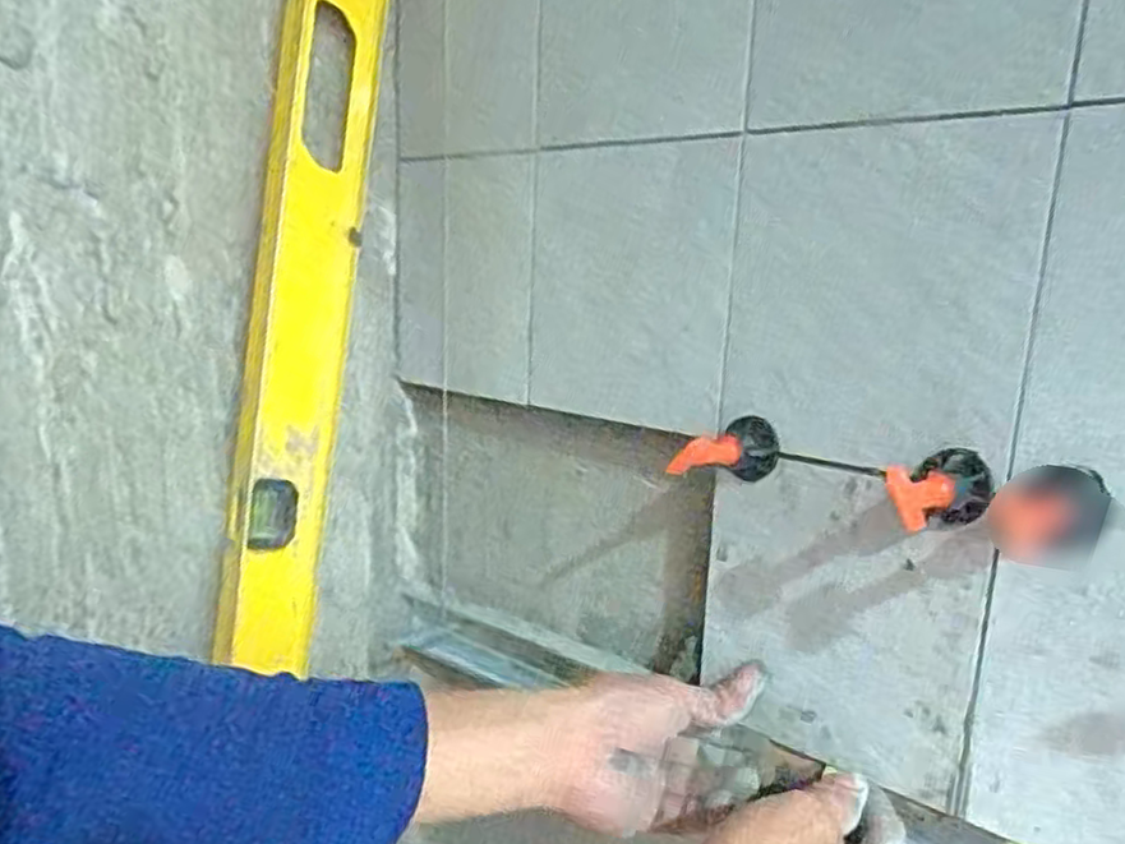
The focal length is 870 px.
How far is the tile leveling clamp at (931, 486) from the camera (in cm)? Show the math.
Edge pixels: (894, 507), (992, 474)
Real size ≈ 4.1 cm
Size in the image = √((992 - 894)² + (507 - 474)²) = 103 px
Depth = focal length · real size / size in the image = 870 · 4.1 / 103 = 34.6 cm
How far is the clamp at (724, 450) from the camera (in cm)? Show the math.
Edge pixels: (681, 448), (781, 458)
Real size ≈ 4.8 cm
Size in the image = √((781 - 681)² + (458 - 448)²) = 100 px
Depth = focal length · real size / size in the image = 870 · 4.8 / 100 = 41.8 cm
